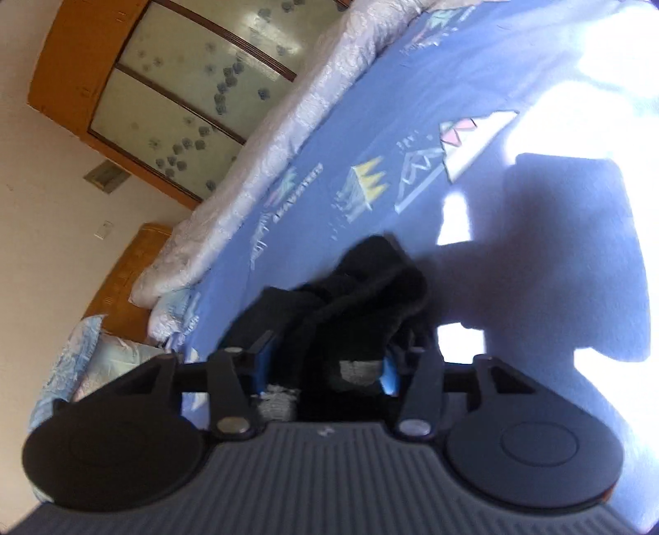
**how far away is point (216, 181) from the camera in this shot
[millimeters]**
Close to 2327 millimeters.

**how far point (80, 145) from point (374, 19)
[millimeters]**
Looks like 2605 millimeters.

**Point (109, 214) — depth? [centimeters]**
About 179.2 centimeters.

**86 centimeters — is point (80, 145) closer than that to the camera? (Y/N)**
N.

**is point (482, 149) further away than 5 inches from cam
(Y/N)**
Y.

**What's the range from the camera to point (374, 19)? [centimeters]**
Depth: 59.4 centimeters.

